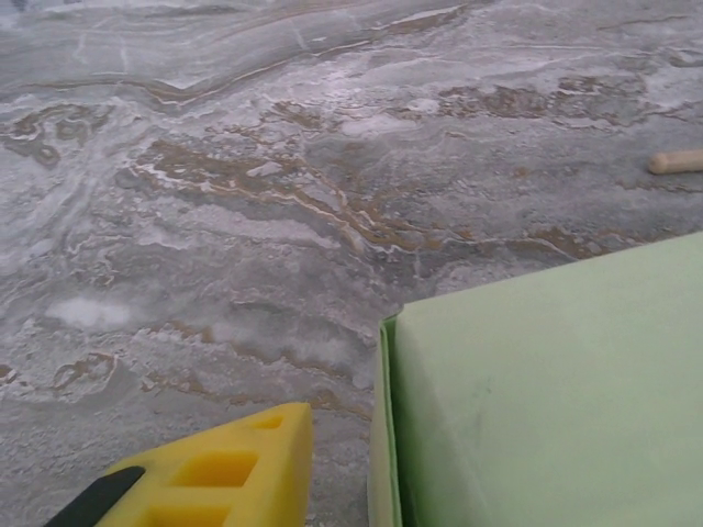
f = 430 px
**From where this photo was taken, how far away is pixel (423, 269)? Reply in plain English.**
Relative to the camera, pixel (423, 269) sits at a depth of 17.8 centimetres.

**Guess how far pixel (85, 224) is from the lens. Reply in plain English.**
Pixel (85, 224) appears at a camera distance of 19.1 centimetres.

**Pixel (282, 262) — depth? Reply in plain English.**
From the viewpoint of this photo, pixel (282, 262) is 18.0 centimetres away.

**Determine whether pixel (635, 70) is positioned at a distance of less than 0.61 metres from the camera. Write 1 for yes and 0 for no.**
1

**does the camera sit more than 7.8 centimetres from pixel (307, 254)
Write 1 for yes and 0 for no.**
1

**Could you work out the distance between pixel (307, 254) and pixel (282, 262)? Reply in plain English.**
The direct distance between pixel (307, 254) and pixel (282, 262) works out to 1.1 centimetres.

